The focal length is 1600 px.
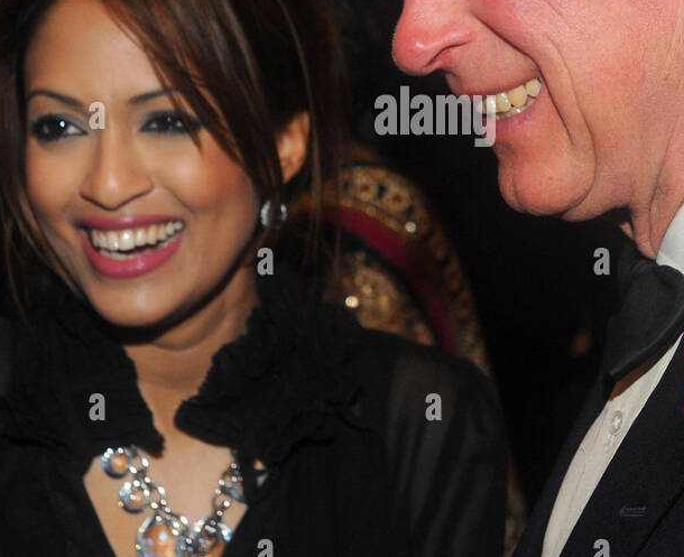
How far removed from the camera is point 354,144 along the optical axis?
7.70 ft

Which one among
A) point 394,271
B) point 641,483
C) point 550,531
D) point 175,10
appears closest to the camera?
point 641,483

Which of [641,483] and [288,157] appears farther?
[288,157]

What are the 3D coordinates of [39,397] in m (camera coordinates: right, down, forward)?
(-0.37, 0.14, 1.98)

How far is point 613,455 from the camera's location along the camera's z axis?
143cm

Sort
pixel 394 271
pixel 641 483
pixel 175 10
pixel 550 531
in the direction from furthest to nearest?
pixel 394 271
pixel 175 10
pixel 550 531
pixel 641 483

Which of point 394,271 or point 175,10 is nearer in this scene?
point 175,10

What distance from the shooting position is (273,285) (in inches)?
81.6

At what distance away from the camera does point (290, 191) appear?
214cm

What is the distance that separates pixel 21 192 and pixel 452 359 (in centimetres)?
60

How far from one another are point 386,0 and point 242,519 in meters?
0.79

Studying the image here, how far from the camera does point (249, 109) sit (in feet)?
6.43

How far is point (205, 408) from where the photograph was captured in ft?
6.54

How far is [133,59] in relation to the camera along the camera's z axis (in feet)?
6.31

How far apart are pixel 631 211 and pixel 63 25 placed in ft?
2.67

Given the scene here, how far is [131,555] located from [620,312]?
804 mm

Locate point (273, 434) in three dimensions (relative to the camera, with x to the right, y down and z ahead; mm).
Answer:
(-83, 189, 1982)

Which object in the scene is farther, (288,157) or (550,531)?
(288,157)

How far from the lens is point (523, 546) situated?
5.39 ft

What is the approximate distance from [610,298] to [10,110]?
1050 millimetres

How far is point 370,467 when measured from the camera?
2046 mm

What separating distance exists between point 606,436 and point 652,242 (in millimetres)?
200

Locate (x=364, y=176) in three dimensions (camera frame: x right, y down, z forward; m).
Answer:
(0.03, -0.15, 2.30)
